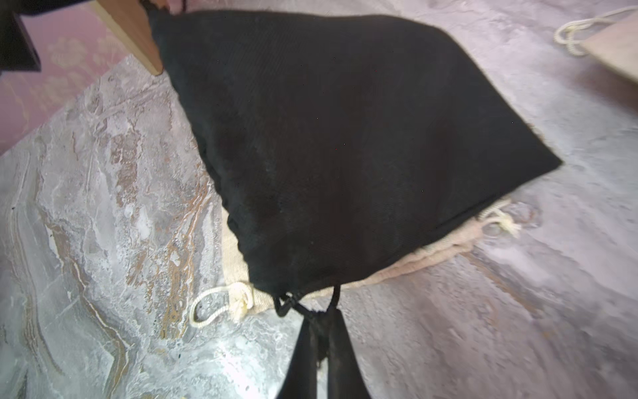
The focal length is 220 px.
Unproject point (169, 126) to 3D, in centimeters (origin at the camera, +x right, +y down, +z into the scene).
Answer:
(-19.8, -8.6, 29.6)

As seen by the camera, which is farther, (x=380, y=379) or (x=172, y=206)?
(x=172, y=206)

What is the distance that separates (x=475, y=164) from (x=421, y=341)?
0.120 metres

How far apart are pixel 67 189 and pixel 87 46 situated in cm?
28.1

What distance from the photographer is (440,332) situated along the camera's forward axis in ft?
0.509

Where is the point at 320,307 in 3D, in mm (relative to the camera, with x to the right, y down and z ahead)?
(1, 80, 172)

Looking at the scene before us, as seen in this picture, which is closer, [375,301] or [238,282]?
[375,301]

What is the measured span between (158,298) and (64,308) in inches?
4.02

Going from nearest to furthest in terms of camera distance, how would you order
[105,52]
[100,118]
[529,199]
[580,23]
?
[529,199] → [580,23] → [100,118] → [105,52]

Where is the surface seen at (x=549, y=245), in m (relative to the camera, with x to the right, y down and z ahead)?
(0.169, 0.034, 0.164)

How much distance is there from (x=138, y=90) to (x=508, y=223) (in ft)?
1.604

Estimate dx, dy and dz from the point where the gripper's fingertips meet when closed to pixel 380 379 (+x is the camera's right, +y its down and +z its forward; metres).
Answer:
(0.040, 0.065, 0.055)

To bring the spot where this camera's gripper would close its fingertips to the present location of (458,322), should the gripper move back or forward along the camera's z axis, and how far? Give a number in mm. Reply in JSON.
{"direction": "forward", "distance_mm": 60}

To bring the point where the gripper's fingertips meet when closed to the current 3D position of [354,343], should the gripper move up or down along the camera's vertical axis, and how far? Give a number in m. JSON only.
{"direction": "down", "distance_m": 0.049}

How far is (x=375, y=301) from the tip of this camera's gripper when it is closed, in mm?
89

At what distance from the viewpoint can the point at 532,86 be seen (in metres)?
0.219

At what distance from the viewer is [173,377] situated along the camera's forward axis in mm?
174

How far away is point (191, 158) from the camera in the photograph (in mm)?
265

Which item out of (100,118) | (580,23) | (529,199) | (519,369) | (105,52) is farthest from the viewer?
(105,52)

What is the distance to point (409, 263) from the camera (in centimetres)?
17.4

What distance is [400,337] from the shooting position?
0.518ft

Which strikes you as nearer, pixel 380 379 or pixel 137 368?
pixel 380 379

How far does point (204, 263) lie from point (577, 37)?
0.433 meters

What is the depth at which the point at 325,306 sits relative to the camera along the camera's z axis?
0.172 m

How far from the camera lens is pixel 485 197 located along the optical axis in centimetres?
15.4

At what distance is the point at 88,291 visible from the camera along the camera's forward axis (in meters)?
0.218

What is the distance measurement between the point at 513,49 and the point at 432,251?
23.5 cm
